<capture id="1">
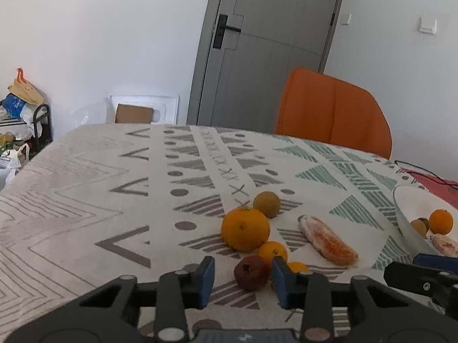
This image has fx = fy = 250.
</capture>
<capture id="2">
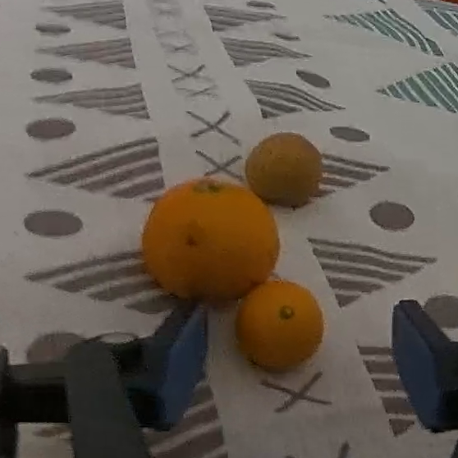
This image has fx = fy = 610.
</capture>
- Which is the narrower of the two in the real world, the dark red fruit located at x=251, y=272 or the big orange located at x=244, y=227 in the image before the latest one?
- The dark red fruit.
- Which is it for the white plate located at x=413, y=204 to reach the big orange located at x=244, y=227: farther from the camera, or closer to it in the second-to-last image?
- Closer.
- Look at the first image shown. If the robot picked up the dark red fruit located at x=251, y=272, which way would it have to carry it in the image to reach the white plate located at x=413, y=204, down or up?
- Up.
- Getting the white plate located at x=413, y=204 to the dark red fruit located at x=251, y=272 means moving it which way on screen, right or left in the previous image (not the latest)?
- Left.
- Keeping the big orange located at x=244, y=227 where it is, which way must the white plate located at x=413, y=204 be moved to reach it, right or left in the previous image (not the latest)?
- Left.
